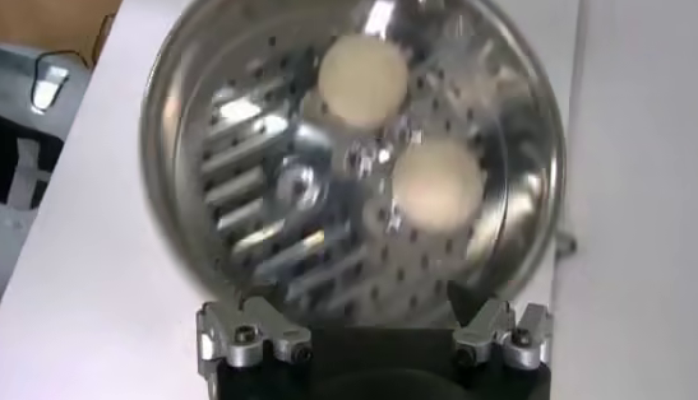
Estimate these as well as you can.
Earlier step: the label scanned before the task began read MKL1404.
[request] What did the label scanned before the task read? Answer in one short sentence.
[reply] The scanned label read MKL1404.
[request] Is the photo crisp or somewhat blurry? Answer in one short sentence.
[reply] The photo is somewhat blurry.
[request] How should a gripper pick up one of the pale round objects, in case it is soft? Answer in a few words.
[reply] Gently, with a light squeeze
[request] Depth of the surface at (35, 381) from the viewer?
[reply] around 41.6 cm
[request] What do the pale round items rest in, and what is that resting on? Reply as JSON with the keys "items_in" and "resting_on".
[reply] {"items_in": "round metal container with holes", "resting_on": "white surface"}
